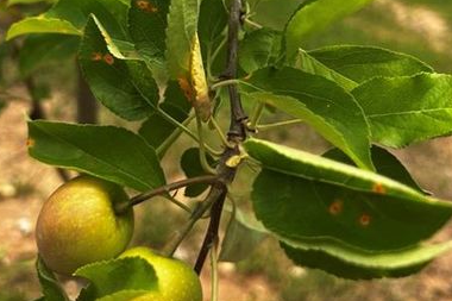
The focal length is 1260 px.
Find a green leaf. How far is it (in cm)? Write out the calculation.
Position in the image: (339, 201)
Edges: (256, 180), (439, 227)
Span in the image = √((439 - 256)² + (227 - 180)²) = 189 px
Real span ≈ 6.8 cm
Distance from the camera = focal length · real span / span in the image = 1260 · 6.8 / 189 = 45.3 cm
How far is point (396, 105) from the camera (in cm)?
51.0
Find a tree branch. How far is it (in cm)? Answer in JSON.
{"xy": [232, 38], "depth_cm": 55.7}
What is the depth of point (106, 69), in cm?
54.0
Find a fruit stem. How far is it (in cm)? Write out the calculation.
Position in the image: (165, 190)
Edges: (114, 207), (218, 176)
Span in the image = √((218 - 114)² + (207 - 176)²) = 109 px
Real span ≈ 4.5 cm
Distance from the camera = focal length · real span / span in the image = 1260 · 4.5 / 109 = 52.0 cm
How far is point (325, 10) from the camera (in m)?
0.520
